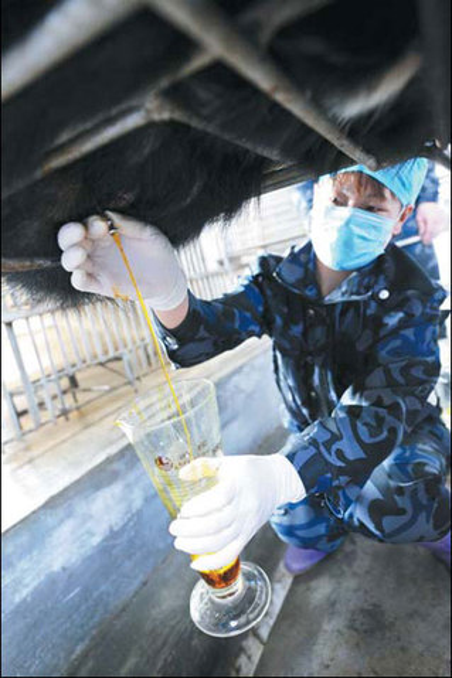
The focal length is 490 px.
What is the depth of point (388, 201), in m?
0.88
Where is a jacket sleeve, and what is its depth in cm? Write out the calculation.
Pixel: (374, 404)
Edge pixels: (309, 493), (442, 292)
Apparent size = √((442 - 309)² + (493 - 292)²) = 241 px
Real size ≈ 42.7 cm
Depth = focal length · real size / apparent size = 490 · 42.7 / 241 = 86.8 cm
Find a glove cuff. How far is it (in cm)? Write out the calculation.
Pixel: (288, 481)
Edge pixels: (278, 453), (295, 503)
Apparent size = √((295 - 278)² + (503 - 453)²) = 53 px
Real size ≈ 8.0 cm
Depth = focal length · real size / apparent size = 490 · 8.0 / 53 = 74.0 cm
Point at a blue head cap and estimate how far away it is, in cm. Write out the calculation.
Pixel: (398, 177)
Edge pixels: (339, 170), (422, 181)
Apparent size = √((422 - 339)² + (181 - 170)²) = 84 px
Real size ≈ 14.9 cm
Depth = focal length · real size / apparent size = 490 · 14.9 / 84 = 86.9 cm
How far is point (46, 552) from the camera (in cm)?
103.1
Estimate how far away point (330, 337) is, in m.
1.08
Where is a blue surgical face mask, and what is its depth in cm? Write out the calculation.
Pixel: (349, 237)
Edge pixels: (311, 238), (391, 232)
Apparent size = √((391 - 311)² + (238 - 232)²) = 80 px
Real size ≈ 14.7 cm
Depth = focal length · real size / apparent size = 490 · 14.7 / 80 = 90.0 cm
